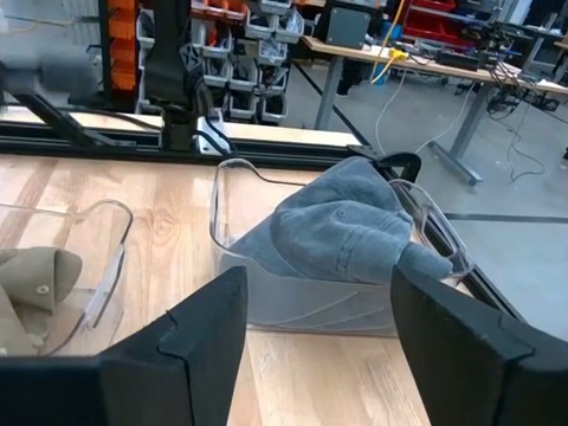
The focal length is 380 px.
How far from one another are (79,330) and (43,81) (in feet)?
0.720

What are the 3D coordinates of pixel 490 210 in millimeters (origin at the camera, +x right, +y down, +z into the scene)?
(1379, -19, 2546)

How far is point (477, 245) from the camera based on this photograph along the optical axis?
217.2 cm

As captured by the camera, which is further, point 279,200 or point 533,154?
point 533,154

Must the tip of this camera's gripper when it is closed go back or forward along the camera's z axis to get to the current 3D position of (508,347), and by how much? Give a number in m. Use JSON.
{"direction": "back", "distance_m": 0.048}

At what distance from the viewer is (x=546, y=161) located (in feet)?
11.528

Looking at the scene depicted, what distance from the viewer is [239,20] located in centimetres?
199.1

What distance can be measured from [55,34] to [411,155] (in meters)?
3.793

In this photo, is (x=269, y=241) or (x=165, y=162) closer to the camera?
(x=269, y=241)

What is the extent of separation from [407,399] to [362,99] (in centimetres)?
382.8

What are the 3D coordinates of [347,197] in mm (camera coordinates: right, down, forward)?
(67, -17, 403)

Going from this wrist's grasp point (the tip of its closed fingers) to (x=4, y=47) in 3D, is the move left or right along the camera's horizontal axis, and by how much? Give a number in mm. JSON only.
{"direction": "left", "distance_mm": 189}

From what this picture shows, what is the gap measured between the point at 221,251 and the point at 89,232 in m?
0.163

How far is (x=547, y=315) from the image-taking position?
1.801 m

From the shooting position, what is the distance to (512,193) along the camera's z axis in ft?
9.243

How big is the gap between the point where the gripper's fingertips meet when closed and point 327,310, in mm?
274

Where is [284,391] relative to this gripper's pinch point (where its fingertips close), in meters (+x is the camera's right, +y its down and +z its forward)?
(-0.009, 0.139, 0.226)

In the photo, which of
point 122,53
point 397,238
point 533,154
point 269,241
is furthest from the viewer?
point 533,154

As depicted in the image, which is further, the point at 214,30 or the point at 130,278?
the point at 214,30

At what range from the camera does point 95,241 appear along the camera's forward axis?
440 millimetres

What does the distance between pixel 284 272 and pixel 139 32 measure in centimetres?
211.0

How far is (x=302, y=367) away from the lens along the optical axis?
1.177 ft

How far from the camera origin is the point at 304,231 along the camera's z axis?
0.361m

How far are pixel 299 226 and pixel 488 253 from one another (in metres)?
2.099

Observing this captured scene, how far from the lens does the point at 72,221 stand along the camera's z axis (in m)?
0.460

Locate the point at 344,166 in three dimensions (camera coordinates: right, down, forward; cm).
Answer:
(6.9, -5.3, 43.3)

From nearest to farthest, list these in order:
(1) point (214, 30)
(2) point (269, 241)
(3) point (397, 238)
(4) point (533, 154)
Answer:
(3) point (397, 238)
(2) point (269, 241)
(1) point (214, 30)
(4) point (533, 154)
